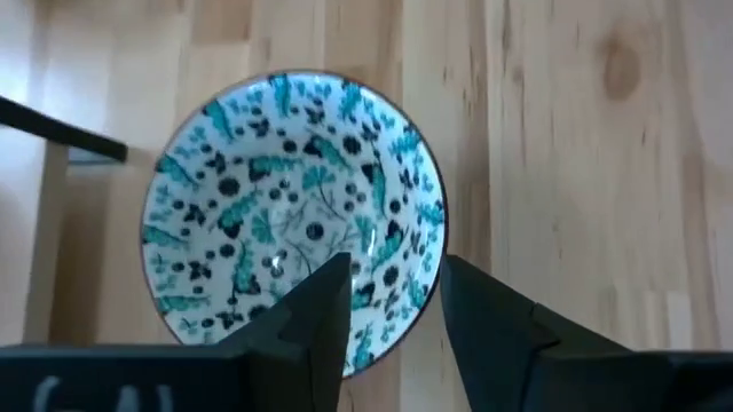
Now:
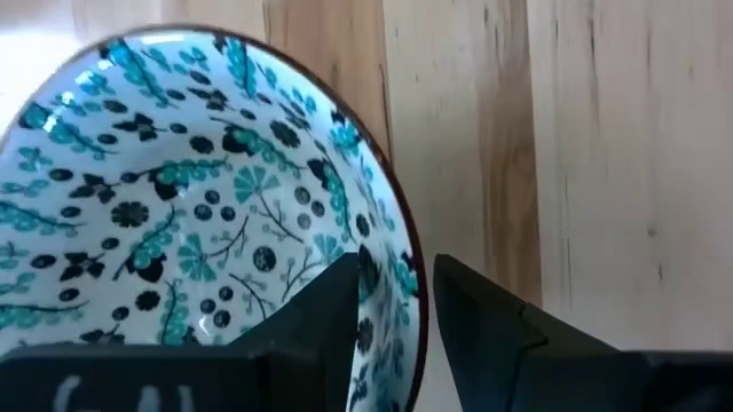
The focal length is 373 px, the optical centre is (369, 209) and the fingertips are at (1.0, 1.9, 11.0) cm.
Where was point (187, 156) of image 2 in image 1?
[277, 153]
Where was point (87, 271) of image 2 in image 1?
[197, 220]
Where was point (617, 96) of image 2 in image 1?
[536, 151]
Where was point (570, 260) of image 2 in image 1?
[509, 243]
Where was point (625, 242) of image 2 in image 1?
[541, 234]
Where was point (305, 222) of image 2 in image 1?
[349, 207]
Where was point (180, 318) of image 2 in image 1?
[247, 267]
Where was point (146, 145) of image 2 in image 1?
[257, 140]
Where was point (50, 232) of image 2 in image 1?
[186, 186]
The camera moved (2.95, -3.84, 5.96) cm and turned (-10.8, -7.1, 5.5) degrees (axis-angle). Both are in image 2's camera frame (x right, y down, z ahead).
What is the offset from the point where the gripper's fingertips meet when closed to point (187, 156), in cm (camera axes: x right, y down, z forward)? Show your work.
Match in image 1: (277, 153)
Lens distortion: small
With the camera's turn undone = (277, 153) rotated by (10.8, 7.1, -5.5) degrees = (313, 88)
Shift in x = 313 - 187 = 126 px
Pixels from centre = 313 - 369 = -56 px
Depth = (focal length × move right - pixels from centre × move ahead) / shift = (373 × 2.95 - (-56) × 5.96) / 126 = (1100.35 - (-333.76)) / 126 = 1434.11 / 126 = 11.4 cm
Right of the camera = (x - centre x) × depth / focal length = (187 - 369) × 11.4 / 373 = -5.6 cm
Down from the camera = (y - centre y) × depth / focal length = (156 - 209) × 11.4 / 373 = -1.6 cm
From the fingertips = (right, down, depth) - fingertips = (-5.6, -1.6, 11.4) - (1.0, 1.9, 11.0) = (-6.6, -3.5, 0.4) cm
Is that point where the fingertips would close? no
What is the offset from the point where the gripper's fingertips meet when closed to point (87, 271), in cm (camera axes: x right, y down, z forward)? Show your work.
Match in image 1: (197, 220)
Lens distortion: small
With the camera's turn undone = (197, 220) rotated by (10.8, 7.1, -5.5) degrees = (248, 164)
Shift in x = 248 - 87 = 161 px
Pixels from centre = 248 - 369 = -121 px
Depth = (focal length × move right - pixels from centre × move ahead) / shift = (373 × 2.95 - (-121) × 5.96) / 161 = (1100.35 - (-721.16)) / 161 = 1821.51 / 161 = 11.3 cm
Right of the camera ≈ -8.7 cm
Down from the camera ≈ 1.9 cm
From the fingertips = (right, down, depth) - fingertips = (-8.7, 1.9, 11.3) - (1.0, 1.9, 11.0) = (-9.7, 0.0, 0.3) cm
Is that point where the fingertips would close? no
